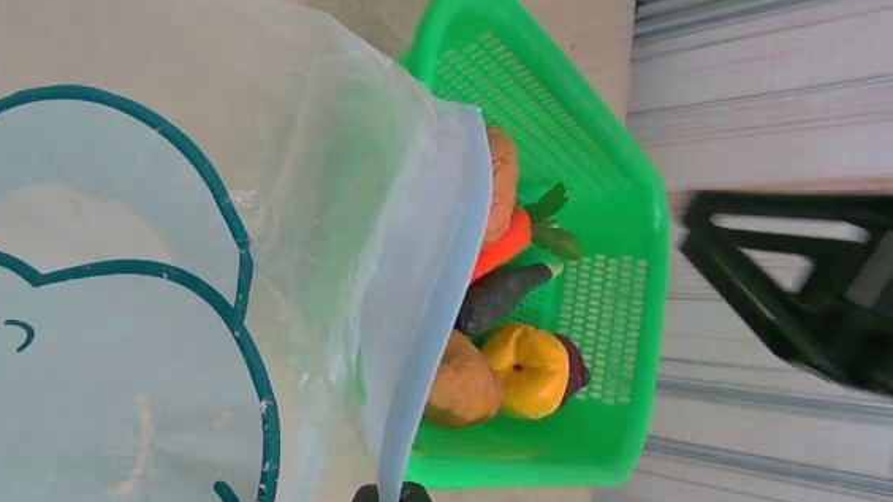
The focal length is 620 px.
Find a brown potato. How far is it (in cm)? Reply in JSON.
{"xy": [466, 398], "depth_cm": 37.6}
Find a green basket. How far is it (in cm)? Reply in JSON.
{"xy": [478, 51], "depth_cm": 36.0}
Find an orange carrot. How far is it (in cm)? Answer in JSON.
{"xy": [515, 239], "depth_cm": 46.5}
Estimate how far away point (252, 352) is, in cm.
32.6
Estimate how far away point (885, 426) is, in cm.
59.8
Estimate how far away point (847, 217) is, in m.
0.25
